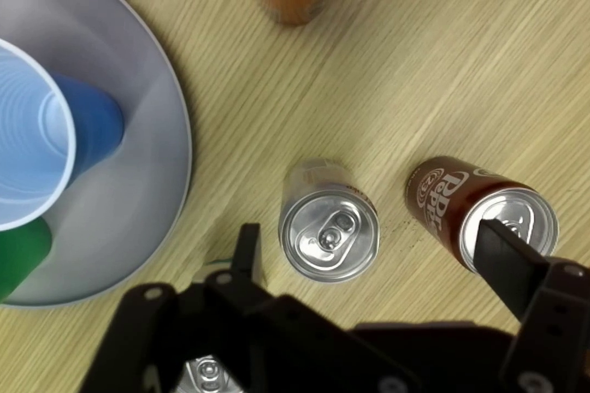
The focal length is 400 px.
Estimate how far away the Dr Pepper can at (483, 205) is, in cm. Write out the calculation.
True span ≈ 5.5 cm
Edge pixels: (461, 264), (496, 174)
Span in pixels = √((496 - 461)² + (264 - 174)²) = 97 px
Distance from the camera = focal length · true span / span in pixels = 400 · 5.5 / 97 = 22.7 cm
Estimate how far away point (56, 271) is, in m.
0.33
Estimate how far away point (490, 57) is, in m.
0.29
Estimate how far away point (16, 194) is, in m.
0.21
